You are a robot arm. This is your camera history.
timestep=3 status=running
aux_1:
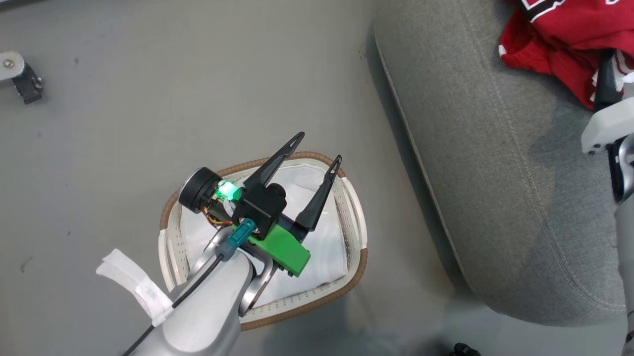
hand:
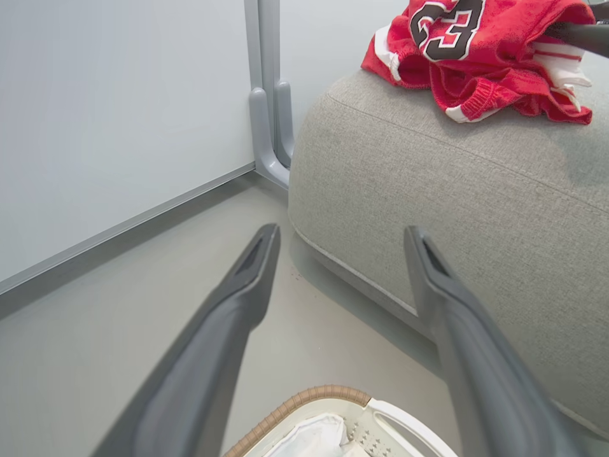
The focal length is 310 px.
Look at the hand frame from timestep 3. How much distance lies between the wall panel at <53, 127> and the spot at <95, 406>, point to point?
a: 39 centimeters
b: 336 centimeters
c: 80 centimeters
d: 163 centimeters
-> a
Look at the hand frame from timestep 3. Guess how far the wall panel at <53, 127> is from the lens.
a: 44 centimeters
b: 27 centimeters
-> a
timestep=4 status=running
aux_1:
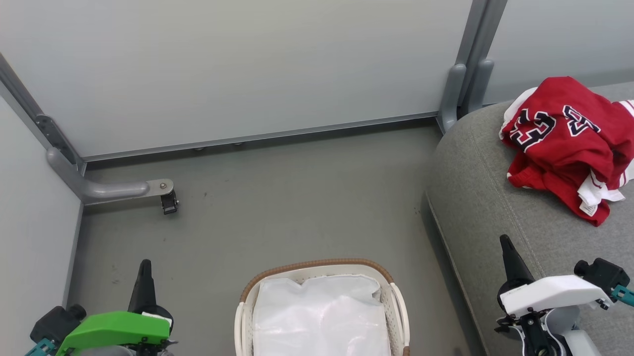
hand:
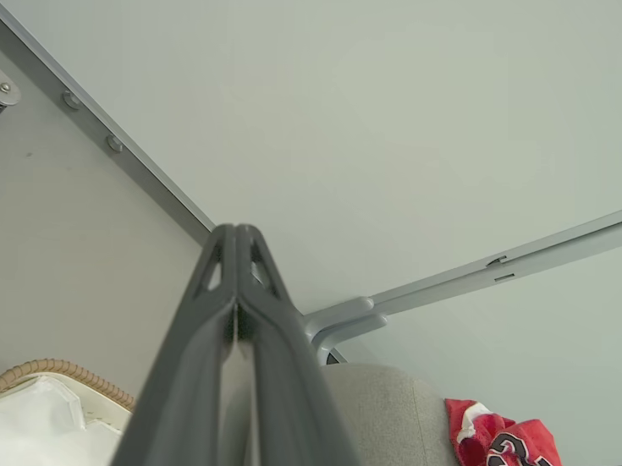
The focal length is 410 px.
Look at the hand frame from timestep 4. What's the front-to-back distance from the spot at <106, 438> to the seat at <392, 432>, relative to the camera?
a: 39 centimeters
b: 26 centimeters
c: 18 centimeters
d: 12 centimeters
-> c
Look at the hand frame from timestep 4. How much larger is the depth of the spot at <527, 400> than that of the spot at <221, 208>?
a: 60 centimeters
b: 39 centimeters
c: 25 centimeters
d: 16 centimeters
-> b
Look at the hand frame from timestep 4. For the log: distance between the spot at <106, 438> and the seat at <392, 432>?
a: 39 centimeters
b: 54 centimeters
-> a
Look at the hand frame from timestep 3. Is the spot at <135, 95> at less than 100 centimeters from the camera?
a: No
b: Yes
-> b
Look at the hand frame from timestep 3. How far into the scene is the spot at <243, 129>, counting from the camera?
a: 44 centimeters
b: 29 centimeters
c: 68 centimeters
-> c
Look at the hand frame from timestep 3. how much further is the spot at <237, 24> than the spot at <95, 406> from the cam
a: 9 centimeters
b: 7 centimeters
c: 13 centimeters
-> c
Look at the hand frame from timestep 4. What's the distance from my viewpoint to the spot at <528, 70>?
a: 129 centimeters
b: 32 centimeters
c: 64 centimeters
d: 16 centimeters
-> c
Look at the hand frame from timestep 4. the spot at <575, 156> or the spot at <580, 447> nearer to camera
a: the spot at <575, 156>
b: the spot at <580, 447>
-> a
